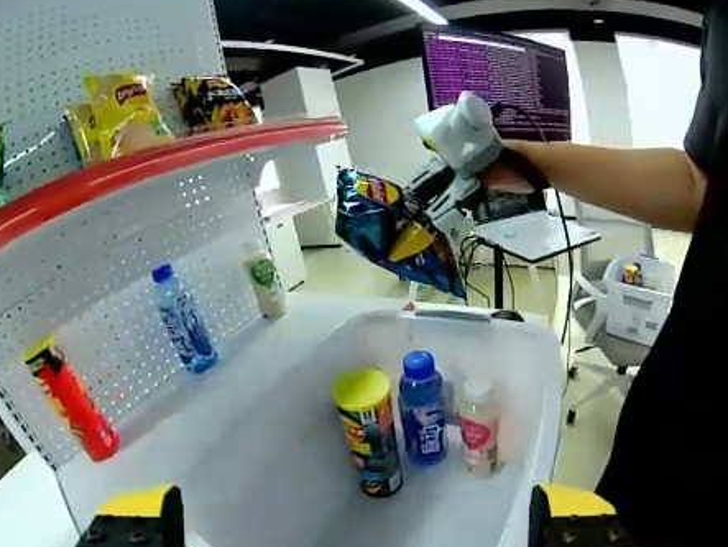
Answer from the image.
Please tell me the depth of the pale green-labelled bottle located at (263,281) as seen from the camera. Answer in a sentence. From the viewpoint of this photo, the pale green-labelled bottle located at (263,281) is 71.4 cm away.
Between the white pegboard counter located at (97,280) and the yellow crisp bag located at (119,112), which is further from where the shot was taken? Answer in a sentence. Of the pair the yellow crisp bag located at (119,112) and the white pegboard counter located at (97,280), the one farther out is the white pegboard counter.
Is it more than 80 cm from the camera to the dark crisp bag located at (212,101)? No
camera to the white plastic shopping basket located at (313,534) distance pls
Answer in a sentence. The white plastic shopping basket located at (313,534) lies at roughly 38.2 cm from the camera.
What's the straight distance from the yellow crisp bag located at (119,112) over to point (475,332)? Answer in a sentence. Between the yellow crisp bag located at (119,112) and point (475,332), the distance is 57.5 cm.
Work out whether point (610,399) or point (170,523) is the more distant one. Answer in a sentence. In this photo, of point (610,399) and point (170,523), the more distant one is point (610,399).
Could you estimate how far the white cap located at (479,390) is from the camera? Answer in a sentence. In camera coordinates, the white cap located at (479,390) has a depth of 39.2 cm.
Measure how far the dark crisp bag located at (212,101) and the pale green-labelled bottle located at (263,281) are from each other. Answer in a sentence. Measured in 3D, the distance from the dark crisp bag located at (212,101) to the pale green-labelled bottle located at (263,281) is 39.3 cm.
